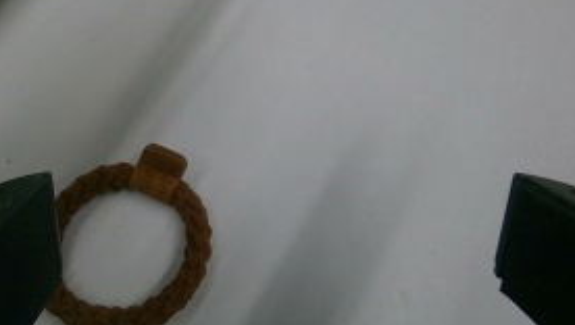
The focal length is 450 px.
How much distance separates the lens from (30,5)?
15.9cm

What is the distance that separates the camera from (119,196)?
0.15m

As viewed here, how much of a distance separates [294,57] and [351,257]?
75mm

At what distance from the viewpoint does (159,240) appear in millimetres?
144

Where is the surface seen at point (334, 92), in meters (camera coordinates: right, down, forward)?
(0.017, -0.026, 0.169)

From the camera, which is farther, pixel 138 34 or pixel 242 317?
pixel 138 34

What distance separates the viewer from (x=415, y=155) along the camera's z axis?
16.7 cm

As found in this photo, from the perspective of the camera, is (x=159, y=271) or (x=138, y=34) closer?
(x=159, y=271)

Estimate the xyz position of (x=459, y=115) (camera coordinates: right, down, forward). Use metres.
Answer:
(0.063, -0.017, 0.174)

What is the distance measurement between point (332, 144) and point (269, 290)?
0.06m

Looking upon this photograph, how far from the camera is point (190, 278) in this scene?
0.14 meters

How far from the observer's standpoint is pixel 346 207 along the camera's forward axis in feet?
0.52

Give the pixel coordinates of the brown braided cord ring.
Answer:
[132,253]

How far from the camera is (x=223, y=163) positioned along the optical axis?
0.15 meters

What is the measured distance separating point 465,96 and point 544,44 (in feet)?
0.14

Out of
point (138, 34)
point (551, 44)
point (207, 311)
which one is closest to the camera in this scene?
point (207, 311)

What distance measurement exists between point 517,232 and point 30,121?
147 mm

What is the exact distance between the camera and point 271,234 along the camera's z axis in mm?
151
